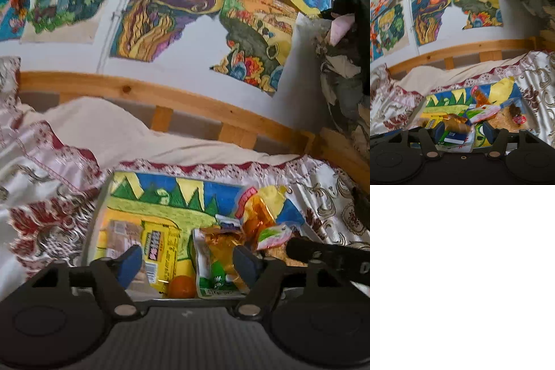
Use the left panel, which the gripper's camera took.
The distance from the tray near (x=92, y=228) to pixel (x=306, y=180) is 19.9 inches.
For the tray near (x=92, y=228) versus the orange cellophane sweet near (x=257, y=213), the deeper object is the orange cellophane sweet.
The yellow packet near (x=159, y=250) has a depth from the camera of 10.1 inches.
The distance between the camera and the small orange ball near (x=183, y=286) comes out to 7.9 inches.
The distance separating the small orange ball near (x=183, y=286) and the yellow packet near (x=159, y=250) is roughly 2.6 inches.
The distance of pixel (x=68, y=103) from the orange cellophane sweet near (x=257, y=213) is about 18.5 inches.
